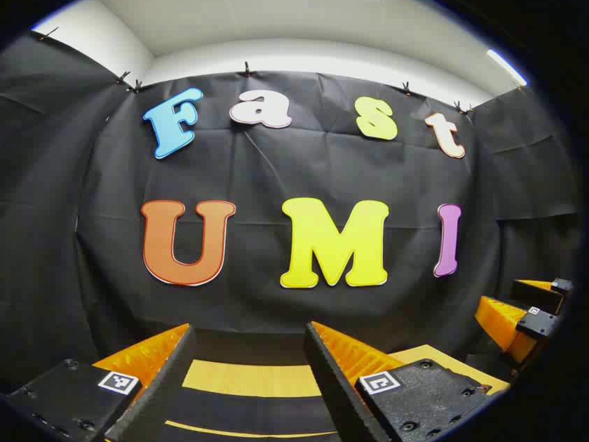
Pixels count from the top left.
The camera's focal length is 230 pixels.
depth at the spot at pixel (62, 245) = 50.1 cm
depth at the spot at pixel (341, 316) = 65.4 cm
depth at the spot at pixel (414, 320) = 65.7 cm
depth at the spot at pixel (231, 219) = 68.0 cm
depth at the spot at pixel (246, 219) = 68.7 cm
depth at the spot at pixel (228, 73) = 74.5 cm
